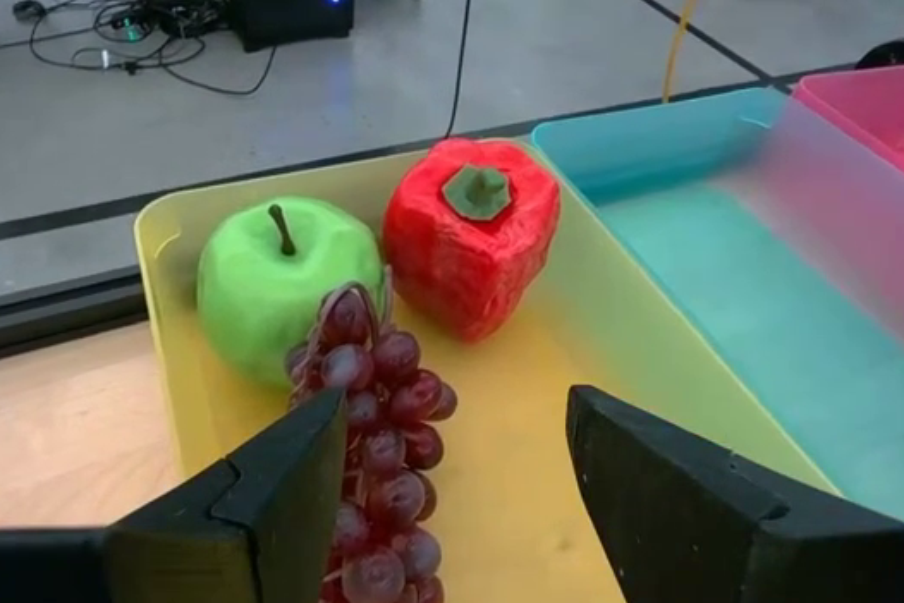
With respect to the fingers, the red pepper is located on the right.
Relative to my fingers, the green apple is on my left.
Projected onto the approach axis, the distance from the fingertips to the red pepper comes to 0.121 meters.
